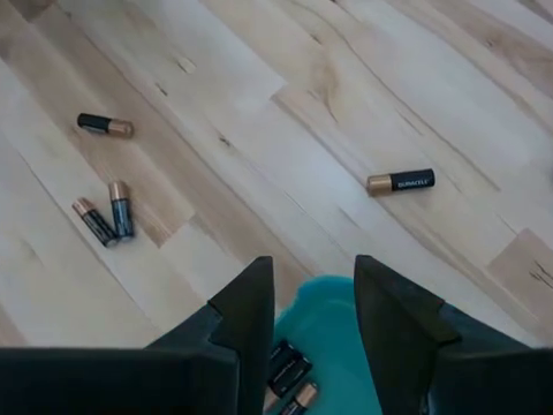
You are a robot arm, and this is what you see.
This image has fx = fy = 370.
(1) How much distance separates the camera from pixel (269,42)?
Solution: Around 330 millimeters.
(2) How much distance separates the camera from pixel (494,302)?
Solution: Around 271 millimeters.
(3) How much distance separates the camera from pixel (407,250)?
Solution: Around 285 millimeters.
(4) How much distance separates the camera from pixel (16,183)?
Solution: Around 342 millimeters.
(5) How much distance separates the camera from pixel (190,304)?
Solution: Around 301 millimeters.
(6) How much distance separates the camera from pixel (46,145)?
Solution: Around 344 millimeters.
